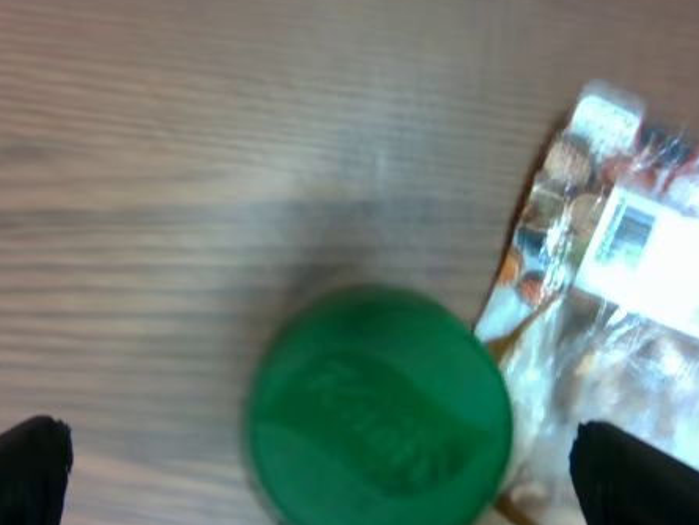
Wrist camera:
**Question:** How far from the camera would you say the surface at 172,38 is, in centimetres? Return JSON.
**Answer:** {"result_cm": 20.0}

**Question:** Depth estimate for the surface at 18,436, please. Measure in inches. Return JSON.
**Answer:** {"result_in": 3.2}

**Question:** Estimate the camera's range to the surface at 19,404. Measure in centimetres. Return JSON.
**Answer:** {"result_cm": 20.7}

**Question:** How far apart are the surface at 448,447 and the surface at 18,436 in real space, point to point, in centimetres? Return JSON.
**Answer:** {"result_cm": 9.2}

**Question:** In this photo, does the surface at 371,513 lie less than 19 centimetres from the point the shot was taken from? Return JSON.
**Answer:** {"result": true}

